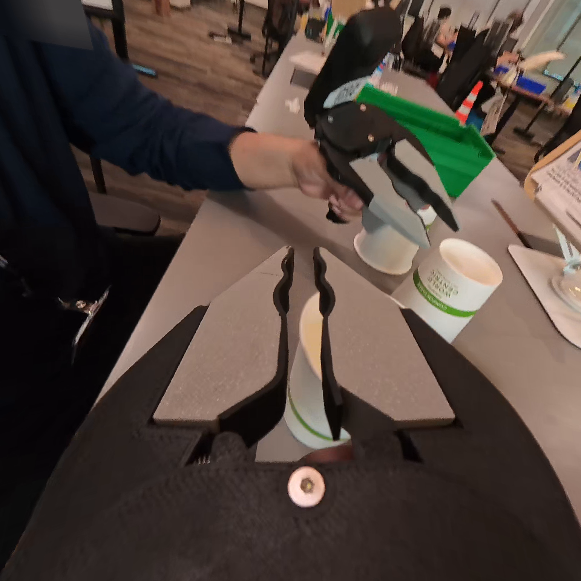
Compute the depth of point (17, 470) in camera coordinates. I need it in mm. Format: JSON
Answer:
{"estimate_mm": 309}
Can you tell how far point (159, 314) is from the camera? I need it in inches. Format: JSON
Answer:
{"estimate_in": 11.2}
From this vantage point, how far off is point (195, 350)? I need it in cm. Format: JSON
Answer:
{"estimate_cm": 8.2}
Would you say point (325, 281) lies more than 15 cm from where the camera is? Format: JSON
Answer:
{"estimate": false}
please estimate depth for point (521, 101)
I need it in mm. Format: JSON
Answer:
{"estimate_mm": 3785}
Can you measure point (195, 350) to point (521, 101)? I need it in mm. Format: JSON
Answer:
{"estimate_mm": 5453}
